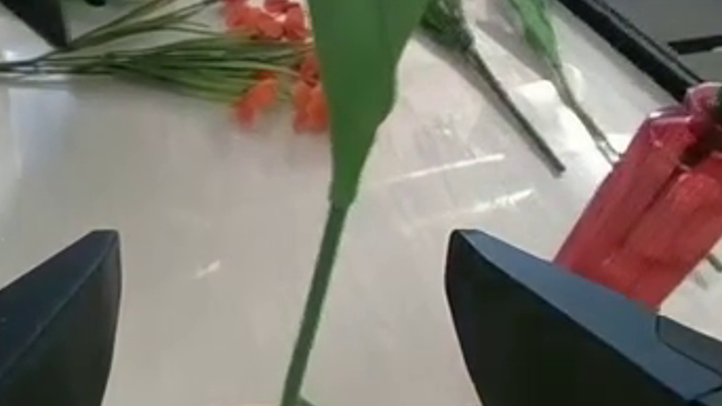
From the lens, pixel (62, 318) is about 0.073 m away.
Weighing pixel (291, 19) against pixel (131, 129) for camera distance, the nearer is pixel (131, 129).
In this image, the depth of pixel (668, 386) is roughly 0.070 m.
